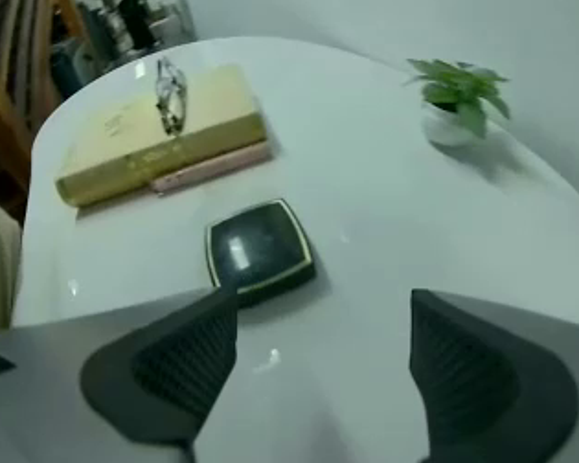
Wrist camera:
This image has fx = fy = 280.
Question: Estimate how far from the lens the compact near column 260, row 247 is.
Answer: 19.2 centimetres

Question: does point column 392, row 256 sit closer to the lens than the gold box near column 158, row 136 does
Reply YES or NO.
Answer: YES

Question: Tell me how far into the scene point column 168, row 230 sits, measured from the camera.
Answer: 23.8 centimetres

Question: Compared with point column 291, row 283, is point column 489, row 133 farther from the camera? Reply YES or NO.
Answer: YES

Question: How far is point column 438, row 149 from me, looking through this camera?
Answer: 23.8 centimetres

Question: The compact near column 260, row 247 to the gold box near column 158, row 136, how far?
Answer: 15.7 centimetres

Question: farther from camera: point column 537, row 57 or point column 554, row 13?
Answer: Point column 537, row 57

Question: What's the spatial distance between point column 554, row 13 and point column 392, row 256?
Answer: 24.8 centimetres

